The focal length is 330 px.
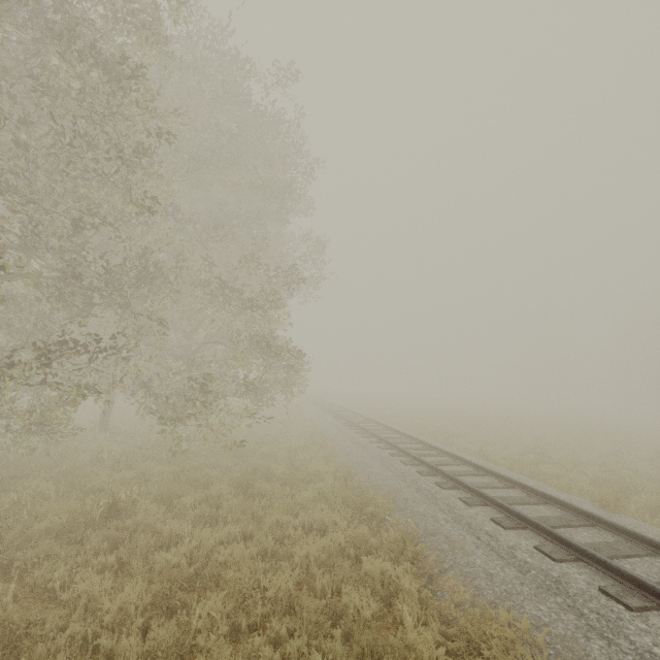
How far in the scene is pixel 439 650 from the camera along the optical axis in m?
3.40

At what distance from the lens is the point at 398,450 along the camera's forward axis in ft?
39.4

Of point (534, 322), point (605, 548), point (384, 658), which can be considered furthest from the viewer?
point (534, 322)

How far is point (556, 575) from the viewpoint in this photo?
15.6ft

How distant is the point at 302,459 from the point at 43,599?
7642mm

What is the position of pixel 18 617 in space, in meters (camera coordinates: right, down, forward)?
(-3.44, 3.17, 3.64)

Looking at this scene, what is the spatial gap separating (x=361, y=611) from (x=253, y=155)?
1202 cm

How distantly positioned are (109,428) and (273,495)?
8836 mm

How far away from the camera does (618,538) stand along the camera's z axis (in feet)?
19.7

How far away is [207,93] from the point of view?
10875 millimetres

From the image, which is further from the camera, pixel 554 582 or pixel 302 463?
pixel 302 463

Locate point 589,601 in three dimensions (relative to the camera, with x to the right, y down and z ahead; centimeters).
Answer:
(333, 349, 424)

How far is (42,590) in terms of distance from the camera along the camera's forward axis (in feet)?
15.2

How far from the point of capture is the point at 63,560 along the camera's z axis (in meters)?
4.92

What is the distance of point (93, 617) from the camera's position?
13.4 ft

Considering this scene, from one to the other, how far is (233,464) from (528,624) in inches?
343

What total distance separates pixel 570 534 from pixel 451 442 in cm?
990

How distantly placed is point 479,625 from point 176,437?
762 centimetres

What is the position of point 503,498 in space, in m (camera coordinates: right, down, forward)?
(4.02, 3.90, 7.63)

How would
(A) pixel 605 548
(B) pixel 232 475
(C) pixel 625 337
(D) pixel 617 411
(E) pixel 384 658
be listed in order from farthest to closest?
(C) pixel 625 337 → (D) pixel 617 411 → (B) pixel 232 475 → (A) pixel 605 548 → (E) pixel 384 658

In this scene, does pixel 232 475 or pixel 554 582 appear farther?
pixel 232 475

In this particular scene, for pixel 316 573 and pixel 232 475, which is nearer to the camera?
pixel 316 573
